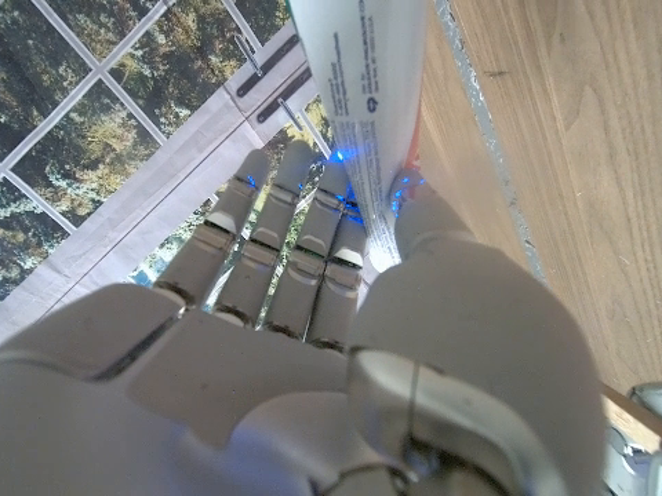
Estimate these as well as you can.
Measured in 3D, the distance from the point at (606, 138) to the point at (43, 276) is 70.4 centimeters.
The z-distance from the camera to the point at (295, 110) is 51.0 centimeters.
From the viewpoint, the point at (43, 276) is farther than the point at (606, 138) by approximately 22.9 centimeters.
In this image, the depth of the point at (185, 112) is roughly 46.4 centimeters.
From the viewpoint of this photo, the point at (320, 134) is 53.4 centimeters away.
